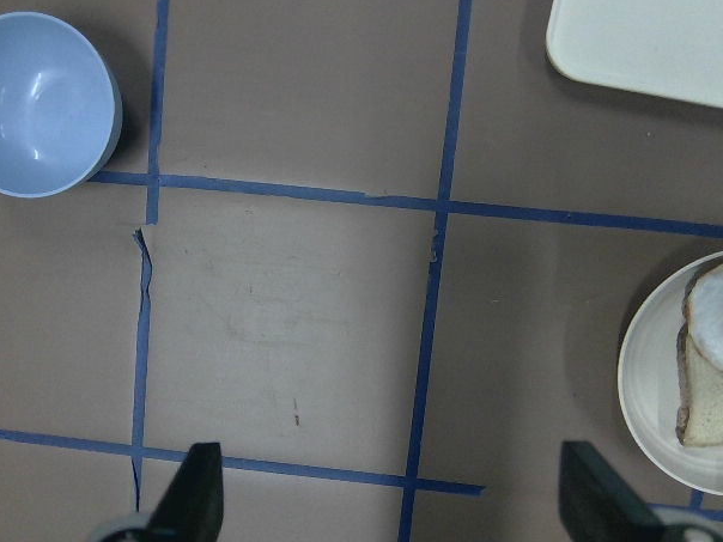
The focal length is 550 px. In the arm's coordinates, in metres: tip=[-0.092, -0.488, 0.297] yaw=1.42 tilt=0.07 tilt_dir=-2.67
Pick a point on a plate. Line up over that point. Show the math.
Plate: at (646, 373)
Spot straight below the gripper: (376, 305)
Gap right in the image ≈ 0.219 m
Gap up in the image ≈ -0.058 m
Image right, in the arm's axes = (cos(yaw), sin(yaw)) = (cos(1.42), sin(1.42)) = (0.150, 0.989)
Image up, in the arm's axes = (-sin(yaw), cos(yaw)) = (-0.989, 0.150)
Move = gap right × image right + gap up × image up = 0.219 × (0.150, 0.989) + (-0.058) × (-0.989, 0.150) = (0.090, 0.208) m
New position = tip + move = (-0.092, -0.488) + (0.090, 0.208) = (-0.002, -0.280) m
Length of the move = √(0.090² + 0.208²) = 0.227 m
Already lined up (within 0.02 m)? 0.227 ≥ 0.02, so no
